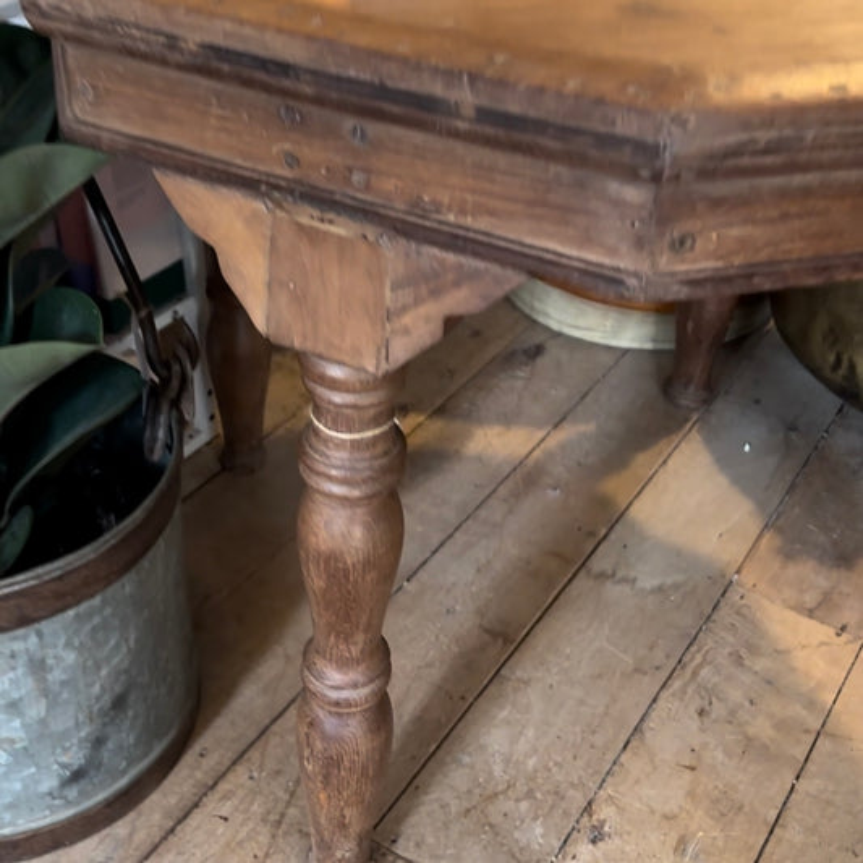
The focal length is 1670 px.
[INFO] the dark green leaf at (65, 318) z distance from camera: 98.7 cm.
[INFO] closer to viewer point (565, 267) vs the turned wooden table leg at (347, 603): Point (565, 267).
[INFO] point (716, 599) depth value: 133.5 cm.
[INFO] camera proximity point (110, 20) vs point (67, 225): Point (110, 20).
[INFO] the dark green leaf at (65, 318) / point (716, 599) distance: 60.0 cm.
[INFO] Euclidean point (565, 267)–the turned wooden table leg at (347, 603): 26.0 cm.
